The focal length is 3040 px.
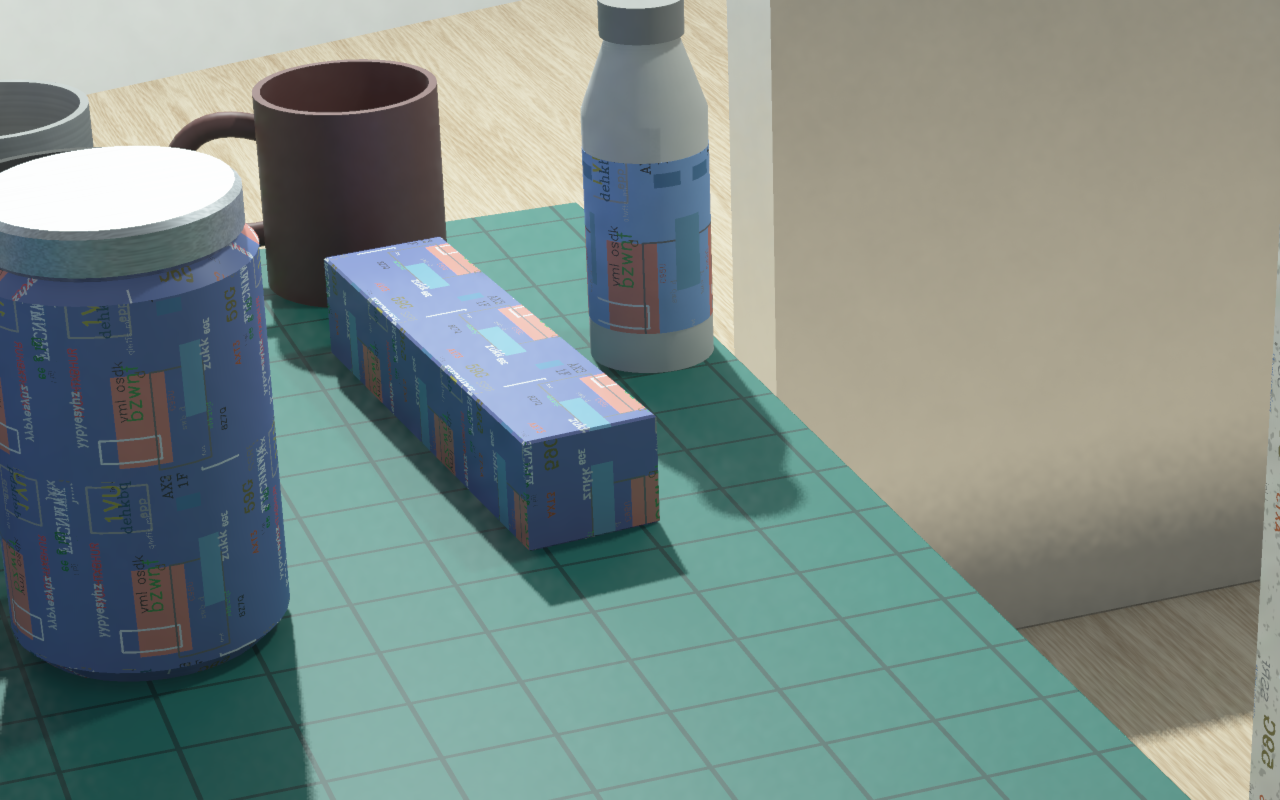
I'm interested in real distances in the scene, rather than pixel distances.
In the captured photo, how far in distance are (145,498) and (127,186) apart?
8.8 cm

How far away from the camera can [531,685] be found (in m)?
0.871

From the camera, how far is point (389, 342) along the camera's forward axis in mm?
1041

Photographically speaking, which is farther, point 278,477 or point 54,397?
point 278,477

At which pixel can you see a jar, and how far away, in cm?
(136, 415), 84.3 cm

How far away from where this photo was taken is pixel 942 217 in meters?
2.331

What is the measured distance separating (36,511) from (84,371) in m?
0.050

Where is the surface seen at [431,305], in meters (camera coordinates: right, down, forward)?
(-0.072, -0.032, 1.045)

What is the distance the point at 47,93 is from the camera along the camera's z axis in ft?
3.620

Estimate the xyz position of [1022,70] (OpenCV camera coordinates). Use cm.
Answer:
(29.0, -25.0, 230.7)

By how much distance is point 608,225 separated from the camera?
106.3 cm

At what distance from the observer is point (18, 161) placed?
101.0 cm

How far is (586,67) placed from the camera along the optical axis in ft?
13.076

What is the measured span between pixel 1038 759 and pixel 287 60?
333.2cm

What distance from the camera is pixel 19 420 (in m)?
0.851

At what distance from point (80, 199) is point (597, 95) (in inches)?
9.91

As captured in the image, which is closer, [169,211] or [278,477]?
[169,211]

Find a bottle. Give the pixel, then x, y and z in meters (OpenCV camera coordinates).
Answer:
(646, 193), at (0.002, -0.072, 1.054)

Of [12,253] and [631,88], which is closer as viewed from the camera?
[12,253]
